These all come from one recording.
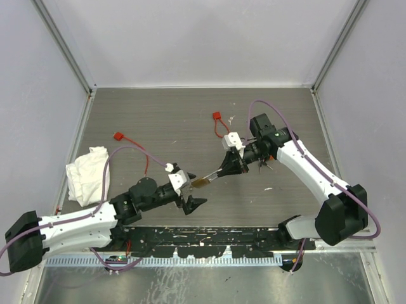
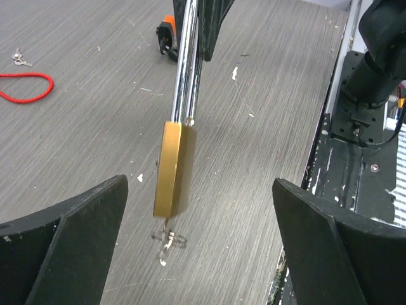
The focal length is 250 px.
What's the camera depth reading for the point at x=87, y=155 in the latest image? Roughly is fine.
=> About 33 cm
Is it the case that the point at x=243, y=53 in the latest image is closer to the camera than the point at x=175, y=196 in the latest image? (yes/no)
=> No
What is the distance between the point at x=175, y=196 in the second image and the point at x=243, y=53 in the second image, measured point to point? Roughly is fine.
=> About 39 cm
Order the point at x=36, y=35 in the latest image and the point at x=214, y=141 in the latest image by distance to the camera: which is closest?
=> The point at x=214, y=141 in the latest image
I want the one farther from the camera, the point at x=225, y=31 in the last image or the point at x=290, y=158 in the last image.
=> The point at x=225, y=31 in the last image
